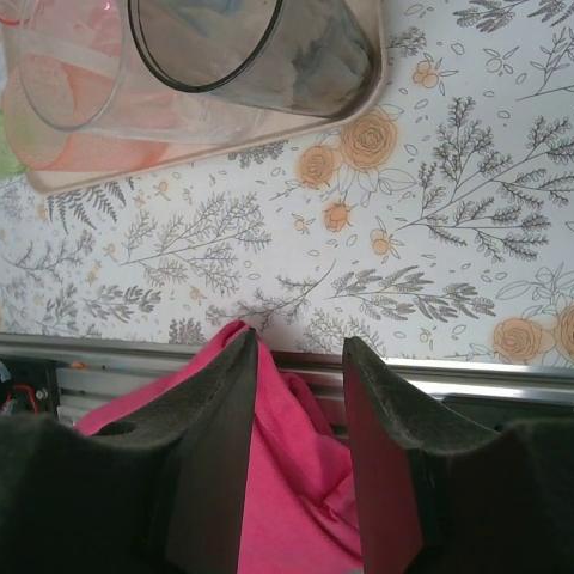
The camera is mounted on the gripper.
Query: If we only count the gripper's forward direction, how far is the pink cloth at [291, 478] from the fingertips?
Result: Approximately 2.3 cm.
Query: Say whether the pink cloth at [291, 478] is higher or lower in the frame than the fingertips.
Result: Lower.
